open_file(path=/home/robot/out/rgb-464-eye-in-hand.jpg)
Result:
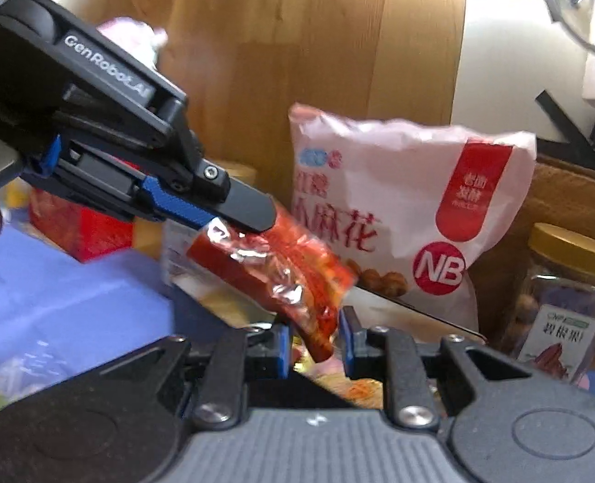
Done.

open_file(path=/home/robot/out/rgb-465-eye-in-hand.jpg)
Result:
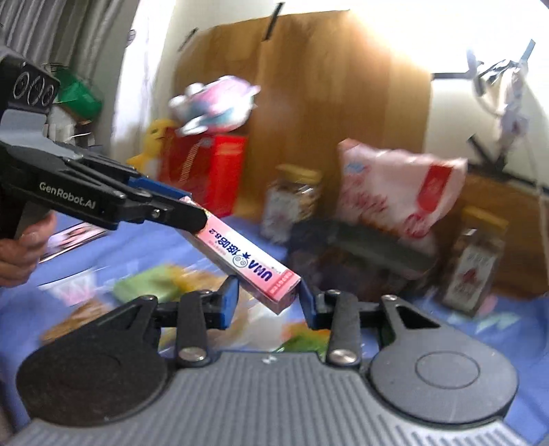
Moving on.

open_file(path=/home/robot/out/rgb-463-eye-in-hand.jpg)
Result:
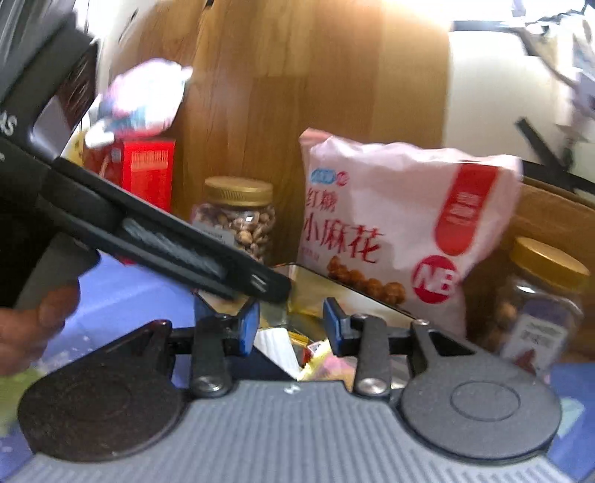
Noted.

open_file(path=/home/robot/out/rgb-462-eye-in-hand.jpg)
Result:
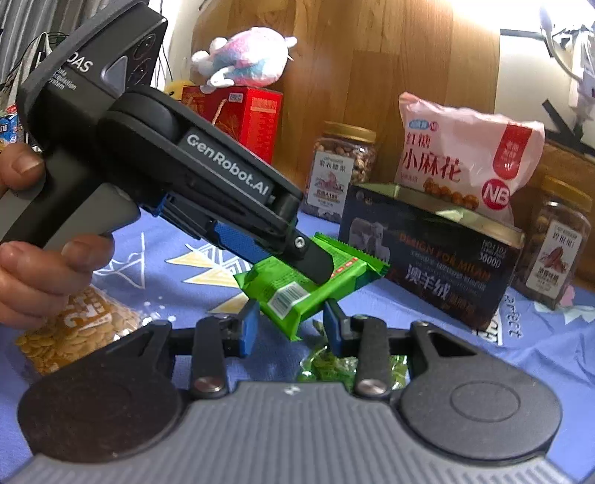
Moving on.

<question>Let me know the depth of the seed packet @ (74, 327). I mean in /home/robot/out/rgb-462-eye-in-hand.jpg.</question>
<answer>Around 0.136 m</answer>
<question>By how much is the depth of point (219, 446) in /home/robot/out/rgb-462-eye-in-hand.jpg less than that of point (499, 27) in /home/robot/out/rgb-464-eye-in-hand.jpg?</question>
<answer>0.223 m</answer>
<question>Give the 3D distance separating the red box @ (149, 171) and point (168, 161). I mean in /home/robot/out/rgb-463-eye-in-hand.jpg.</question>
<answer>Around 0.040 m</answer>
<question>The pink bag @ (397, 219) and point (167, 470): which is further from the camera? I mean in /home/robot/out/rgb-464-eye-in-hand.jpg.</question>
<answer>The pink bag @ (397, 219)</answer>
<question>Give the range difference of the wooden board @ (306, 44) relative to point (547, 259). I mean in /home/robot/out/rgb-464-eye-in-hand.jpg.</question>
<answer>Around 0.125 m</answer>
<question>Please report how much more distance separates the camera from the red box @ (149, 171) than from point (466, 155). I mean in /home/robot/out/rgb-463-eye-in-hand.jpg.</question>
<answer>Around 0.166 m</answer>
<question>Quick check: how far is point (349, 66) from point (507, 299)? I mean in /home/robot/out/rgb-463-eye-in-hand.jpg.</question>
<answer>Around 0.307 m</answer>
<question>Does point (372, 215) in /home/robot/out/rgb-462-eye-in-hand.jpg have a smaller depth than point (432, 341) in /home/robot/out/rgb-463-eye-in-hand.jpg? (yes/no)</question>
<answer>No</answer>
